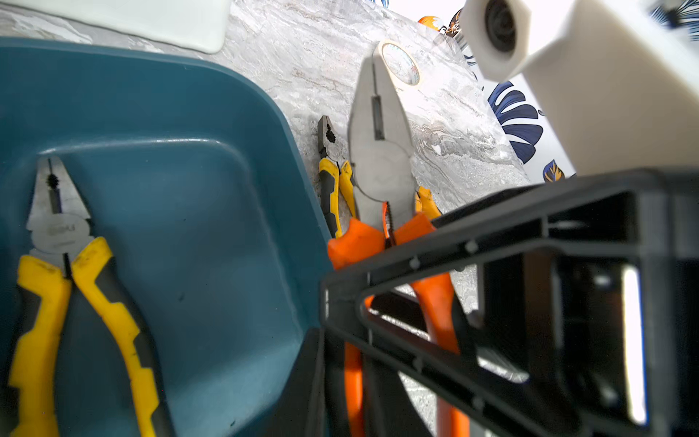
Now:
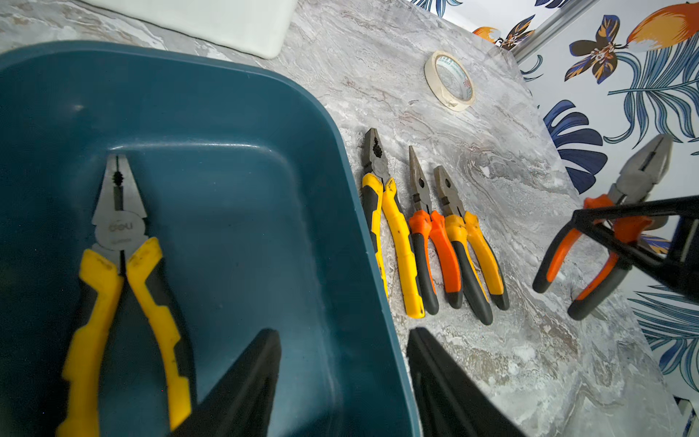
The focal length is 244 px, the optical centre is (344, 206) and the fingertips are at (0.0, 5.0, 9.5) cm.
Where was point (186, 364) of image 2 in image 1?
[150, 357]
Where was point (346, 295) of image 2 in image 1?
[307, 273]
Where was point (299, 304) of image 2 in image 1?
[264, 288]
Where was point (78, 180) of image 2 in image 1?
[6, 187]
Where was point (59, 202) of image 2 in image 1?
out of view
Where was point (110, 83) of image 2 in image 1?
[30, 82]
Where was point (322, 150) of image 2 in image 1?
[271, 137]
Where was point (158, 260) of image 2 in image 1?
[107, 259]
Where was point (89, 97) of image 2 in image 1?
[8, 98]
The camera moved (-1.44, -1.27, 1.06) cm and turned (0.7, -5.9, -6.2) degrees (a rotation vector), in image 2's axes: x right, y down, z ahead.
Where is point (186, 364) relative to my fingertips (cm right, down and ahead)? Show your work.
Match in image 1: (150, 357)
Lens distortion: small
Corrected for the turn = (150, 357) rotated by (-0.7, 5.9, 6.2) degrees = (173, 331)
Parallax in y = 331 − 364 = -33 px
Pixels from centre = 331 − 206 = 125 px
Depth = (focal length × move down − pixels from centre × move ahead) ÷ parallax = (244 × (-1.27) − 125 × 1.06) ÷ (-33) = (-309.88 − 132.5) ÷ (-33) = -442.38 ÷ (-33) = 13.4 cm
Right of the camera ≈ -8.7 cm
Down from the camera ≈ 8.2 cm
Offset = (right, down, depth) − fingertips = (-8.7, 8.2, 13.4) − (0.0, 5.0, 9.5) = (-8.7, 3.2, 3.9) cm
Between the fingers? no
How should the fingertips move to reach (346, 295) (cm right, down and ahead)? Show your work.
Match in image 1: (307, 273)
Lens distortion: small
Corrected for the turn = (307, 273) rotated by (-0.7, 5.9, 6.2) degrees = (325, 272)
Parallax in y = 272 − 295 = -23 px
Pixels from centre = 272 − 206 = 66 px
Depth = (focal length × move down − pixels from centre × move ahead) ÷ parallax = (244 × (-1.27) − 66 × 1.06) ÷ (-23) = (-309.88 − 69.96) ÷ (-23) = -379.84 ÷ (-23) = 16.5 cm
Right of the camera ≈ 0.1 cm
Down from the camera ≈ 5.6 cm
Offset = (right, down, depth) − fingertips = (0.1, 5.6, 16.5) − (0.0, 5.0, 9.5) = (0.1, 0.6, 7.0) cm
Between the fingers? no
